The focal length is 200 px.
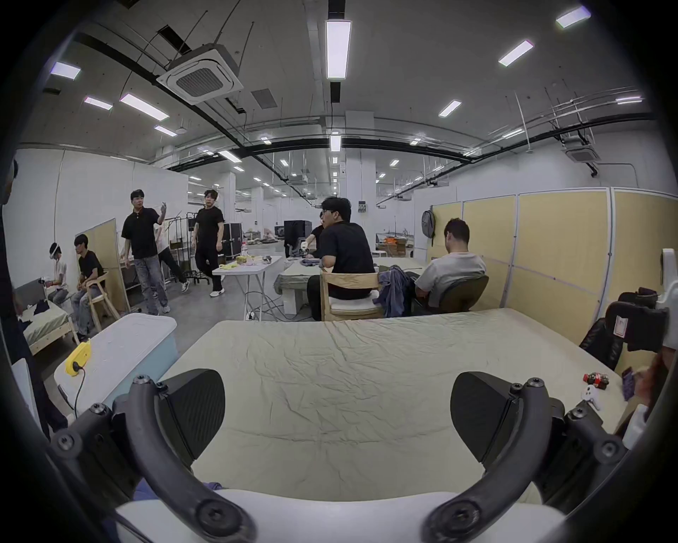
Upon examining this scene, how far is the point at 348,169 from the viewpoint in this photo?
19.819 ft

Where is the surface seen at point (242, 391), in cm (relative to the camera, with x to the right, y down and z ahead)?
(-32.4, 40.1, 54.9)

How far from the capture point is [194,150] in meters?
5.010

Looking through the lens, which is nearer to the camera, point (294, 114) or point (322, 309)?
point (322, 309)

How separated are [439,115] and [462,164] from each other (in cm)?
202.1

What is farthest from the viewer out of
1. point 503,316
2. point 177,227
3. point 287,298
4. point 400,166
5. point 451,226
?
point 400,166

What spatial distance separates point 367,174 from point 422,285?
5.780m

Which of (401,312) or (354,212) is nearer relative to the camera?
(401,312)

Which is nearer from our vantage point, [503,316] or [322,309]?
[503,316]

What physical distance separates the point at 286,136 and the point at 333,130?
1.548m

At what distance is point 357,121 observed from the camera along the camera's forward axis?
5522 mm

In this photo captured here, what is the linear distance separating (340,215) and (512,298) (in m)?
1.707

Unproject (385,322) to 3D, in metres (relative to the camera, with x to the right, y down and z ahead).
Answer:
(0.253, 0.274, 1.055)

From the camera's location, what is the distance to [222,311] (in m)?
2.321

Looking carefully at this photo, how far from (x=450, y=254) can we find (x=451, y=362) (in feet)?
2.627

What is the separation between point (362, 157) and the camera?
5933mm

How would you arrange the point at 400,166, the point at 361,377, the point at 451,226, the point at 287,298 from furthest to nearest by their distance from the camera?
the point at 400,166 > the point at 287,298 > the point at 451,226 > the point at 361,377

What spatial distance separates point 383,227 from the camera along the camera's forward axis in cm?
724.5

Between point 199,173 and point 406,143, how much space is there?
7.501m

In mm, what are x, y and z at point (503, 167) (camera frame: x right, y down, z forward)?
(5538, -3575, 4673)

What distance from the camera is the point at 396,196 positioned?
22.956 feet

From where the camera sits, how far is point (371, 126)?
5.558 m

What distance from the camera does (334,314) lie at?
138.4 centimetres
